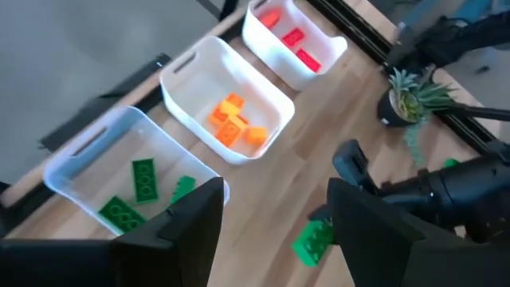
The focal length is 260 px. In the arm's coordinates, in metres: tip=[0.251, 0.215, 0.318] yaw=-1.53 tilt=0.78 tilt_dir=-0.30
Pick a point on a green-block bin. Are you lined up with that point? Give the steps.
Green-block bin: pixel (128, 179)
Going straight down, the gripper lands at: (198, 232)
Gap right in the image ≈ -0.112 m
Gap up in the image ≈ 0.075 m
Image right, in the arm's axes = (cos(yaw), sin(yaw)) = (cos(-1.53), sin(-1.53)) = (0.041, -0.999)
Image up, in the arm's axes = (-sin(yaw), cos(yaw)) = (0.999, 0.041)
Move = gap right × image right + gap up × image up = -0.112 × (0.041, -0.999) + 0.075 × (0.999, 0.041) = (0.070, 0.115) m
Goal = tip + move = (0.251, 0.215) + (0.070, 0.115) = (0.321, 0.330) m
Length of the move = √(0.070² + 0.115²) = 0.135 m
Lined up (within 0.02 m)? 0.135 ≥ 0.02, so no
